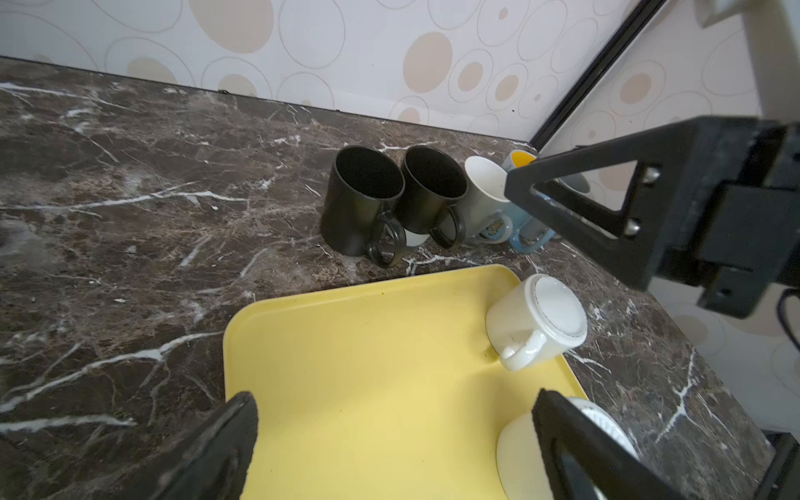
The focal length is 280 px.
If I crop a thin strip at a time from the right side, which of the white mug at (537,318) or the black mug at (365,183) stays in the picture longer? the black mug
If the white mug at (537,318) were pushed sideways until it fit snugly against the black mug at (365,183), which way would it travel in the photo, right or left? left
